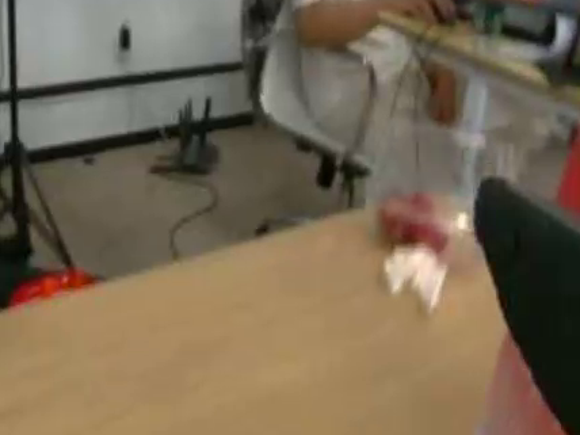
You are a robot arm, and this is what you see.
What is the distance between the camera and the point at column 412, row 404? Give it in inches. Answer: Around 22.4 inches.
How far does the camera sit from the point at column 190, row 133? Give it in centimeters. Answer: Around 283.8 centimeters.
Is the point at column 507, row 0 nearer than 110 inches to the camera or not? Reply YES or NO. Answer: YES.
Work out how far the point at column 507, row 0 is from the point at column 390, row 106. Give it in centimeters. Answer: Around 44.0 centimeters.
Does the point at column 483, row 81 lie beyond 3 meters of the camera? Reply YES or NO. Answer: NO.
